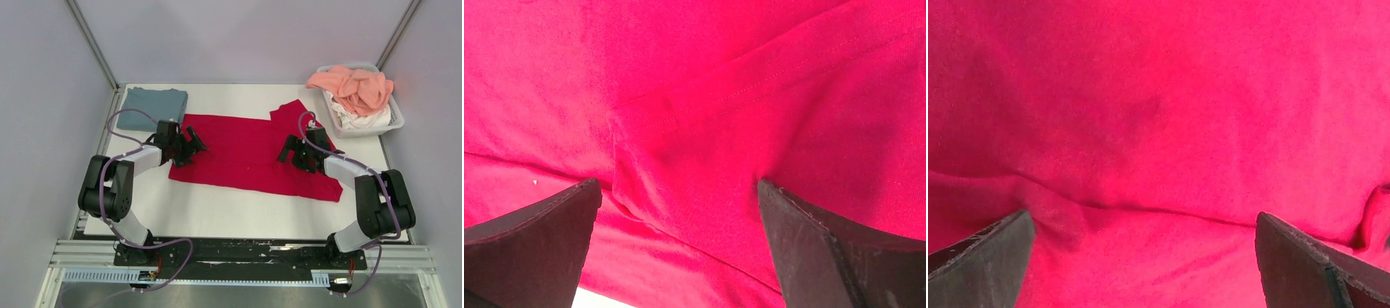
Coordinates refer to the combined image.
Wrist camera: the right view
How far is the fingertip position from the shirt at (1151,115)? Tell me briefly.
4.7 cm from the fingertips.
